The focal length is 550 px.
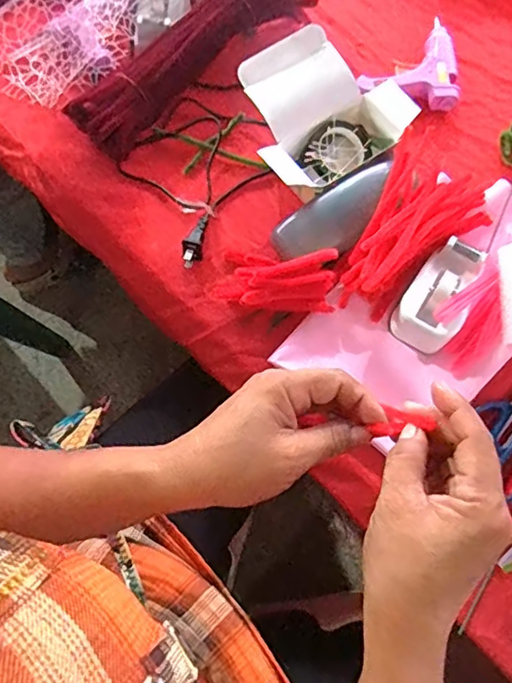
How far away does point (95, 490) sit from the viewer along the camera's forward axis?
0.312 m

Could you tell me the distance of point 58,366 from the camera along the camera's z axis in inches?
42.15

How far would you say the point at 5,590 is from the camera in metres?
0.209

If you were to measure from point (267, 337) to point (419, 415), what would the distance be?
21.8 centimetres

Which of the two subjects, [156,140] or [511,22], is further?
[511,22]

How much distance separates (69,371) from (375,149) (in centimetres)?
76.6

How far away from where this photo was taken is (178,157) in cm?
56.9

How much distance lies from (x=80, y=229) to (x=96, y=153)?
0.260 ft

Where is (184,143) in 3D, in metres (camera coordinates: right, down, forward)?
(-0.075, -0.206, 0.572)

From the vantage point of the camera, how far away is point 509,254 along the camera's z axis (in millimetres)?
470

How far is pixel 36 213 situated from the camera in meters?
0.937

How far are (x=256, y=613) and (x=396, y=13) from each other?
86.8 centimetres

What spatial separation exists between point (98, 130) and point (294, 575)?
757mm

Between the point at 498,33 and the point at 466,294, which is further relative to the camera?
the point at 498,33

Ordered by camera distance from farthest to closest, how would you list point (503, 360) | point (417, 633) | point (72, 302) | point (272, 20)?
point (72, 302)
point (272, 20)
point (503, 360)
point (417, 633)

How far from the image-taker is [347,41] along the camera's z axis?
61.8cm

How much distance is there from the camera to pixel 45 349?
104.5 centimetres

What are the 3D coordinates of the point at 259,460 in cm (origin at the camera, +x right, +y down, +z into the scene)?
(0.2, 6.4, 29.4)

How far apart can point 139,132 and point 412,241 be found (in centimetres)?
30.2

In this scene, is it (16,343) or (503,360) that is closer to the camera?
(503,360)

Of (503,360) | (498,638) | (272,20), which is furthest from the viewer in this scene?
(272,20)

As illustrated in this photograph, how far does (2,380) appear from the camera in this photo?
3.576ft

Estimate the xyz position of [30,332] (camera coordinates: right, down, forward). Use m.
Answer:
(-0.413, -0.017, 1.010)
